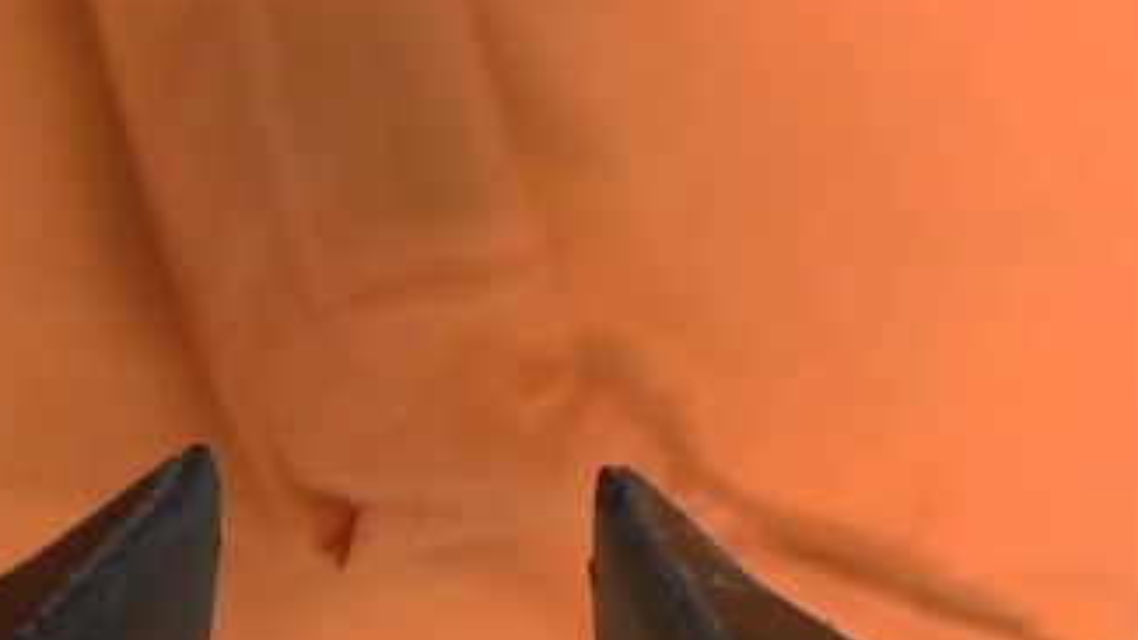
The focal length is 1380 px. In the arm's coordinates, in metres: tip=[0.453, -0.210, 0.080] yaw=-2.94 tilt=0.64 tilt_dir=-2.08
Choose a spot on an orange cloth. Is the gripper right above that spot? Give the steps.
Orange cloth: pixel (863, 8)
Going straight down, the gripper lands at: (236, 298)
Gap right in the picture: about 0.108 m
Gap up in the picture: about 0.035 m
Picture right, in the arm's axes = (cos(yaw), sin(yaw)) = (cos(-2.94), sin(-2.94)) = (-0.980, -0.200)
Picture up, in the arm's axes = (-sin(yaw), cos(yaw)) = (0.200, -0.980)
Move = gap right * picture right + gap up * picture up = 0.108 * (-0.980, -0.200) + 0.035 * (0.200, -0.980) = (-0.099, -0.056) m
Goal = tip + move = (0.453, -0.210) + (-0.099, -0.056) = (0.354, -0.266) m
Distance to move = sqrt((-0.099)^2 + (-0.056)^2) = 0.114 m
Lined up (within 0.02 m)? 0.114 >= 0.02, so no
